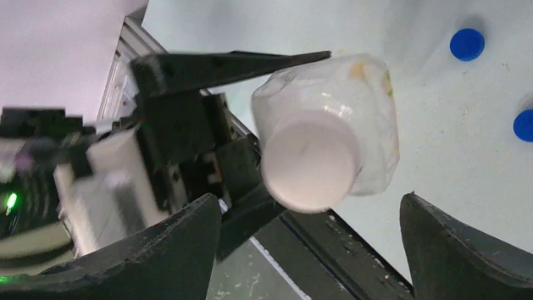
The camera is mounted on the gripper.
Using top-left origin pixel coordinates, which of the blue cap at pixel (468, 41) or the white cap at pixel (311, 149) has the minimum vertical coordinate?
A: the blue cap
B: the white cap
A
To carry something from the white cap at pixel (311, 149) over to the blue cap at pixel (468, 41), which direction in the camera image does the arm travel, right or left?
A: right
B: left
A
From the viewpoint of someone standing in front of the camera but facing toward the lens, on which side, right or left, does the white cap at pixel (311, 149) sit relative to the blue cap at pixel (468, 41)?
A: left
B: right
B
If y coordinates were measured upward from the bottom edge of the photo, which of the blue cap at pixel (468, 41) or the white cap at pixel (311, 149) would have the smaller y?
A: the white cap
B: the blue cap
A
